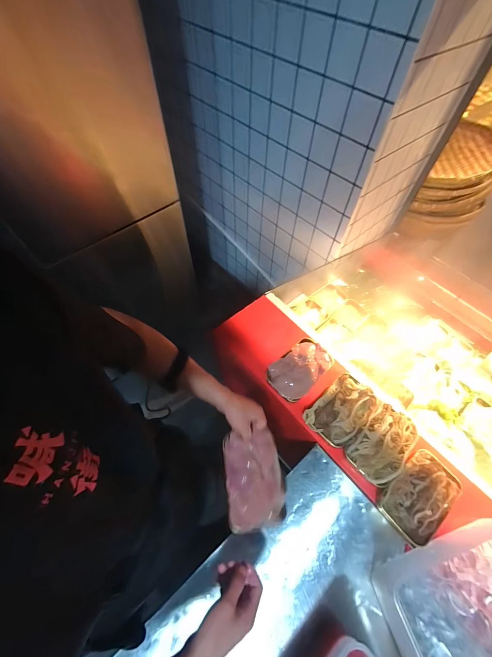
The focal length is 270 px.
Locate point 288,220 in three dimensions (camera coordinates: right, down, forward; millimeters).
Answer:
(190, -463, 1181)

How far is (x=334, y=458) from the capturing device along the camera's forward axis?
629mm

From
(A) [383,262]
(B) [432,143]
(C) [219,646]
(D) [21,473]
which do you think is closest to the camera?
(D) [21,473]

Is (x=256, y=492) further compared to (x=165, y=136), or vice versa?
(x=165, y=136)

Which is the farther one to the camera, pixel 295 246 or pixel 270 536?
pixel 295 246

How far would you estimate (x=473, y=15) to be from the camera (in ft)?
2.153

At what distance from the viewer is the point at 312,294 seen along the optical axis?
117.9 cm

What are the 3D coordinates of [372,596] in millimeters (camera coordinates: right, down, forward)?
(245, 515, 503)

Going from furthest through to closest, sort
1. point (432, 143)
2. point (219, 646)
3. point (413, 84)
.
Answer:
point (432, 143) > point (413, 84) > point (219, 646)

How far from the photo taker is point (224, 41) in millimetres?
942

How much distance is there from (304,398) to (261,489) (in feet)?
0.789

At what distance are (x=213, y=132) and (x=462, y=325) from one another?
4.767 feet

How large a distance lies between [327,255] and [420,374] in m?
0.580

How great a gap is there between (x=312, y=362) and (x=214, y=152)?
1145 mm

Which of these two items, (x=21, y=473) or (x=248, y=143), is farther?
(x=248, y=143)

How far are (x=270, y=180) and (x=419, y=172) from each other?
605 millimetres

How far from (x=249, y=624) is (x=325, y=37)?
124.2cm

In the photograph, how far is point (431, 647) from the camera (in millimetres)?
452

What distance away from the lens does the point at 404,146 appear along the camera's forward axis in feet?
2.820

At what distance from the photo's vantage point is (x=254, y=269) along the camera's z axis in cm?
166.7

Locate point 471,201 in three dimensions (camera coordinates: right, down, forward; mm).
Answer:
(1172, -653, 1385)

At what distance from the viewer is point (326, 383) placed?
69.3cm

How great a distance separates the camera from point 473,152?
135.8 cm
